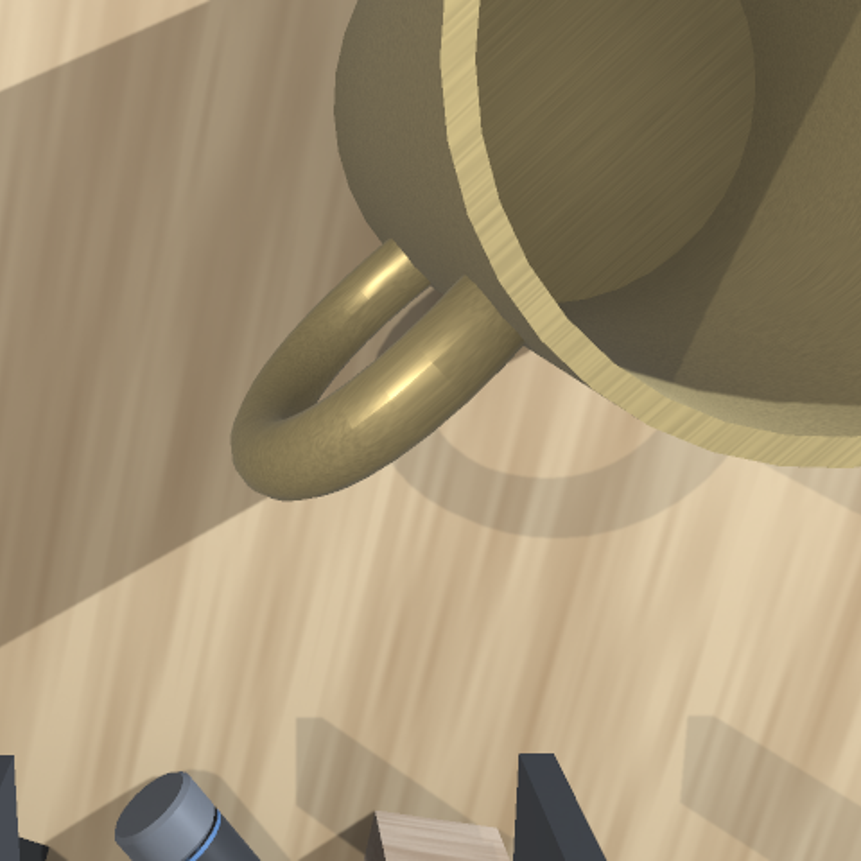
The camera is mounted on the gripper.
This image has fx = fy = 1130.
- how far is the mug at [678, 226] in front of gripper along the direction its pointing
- It's 7.0 centimetres.
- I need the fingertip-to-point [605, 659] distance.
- About 10.1 centimetres straight-line.
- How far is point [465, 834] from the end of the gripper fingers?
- 9.4 centimetres from the fingertips.
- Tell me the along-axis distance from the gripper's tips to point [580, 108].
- Approximately 6.9 centimetres.
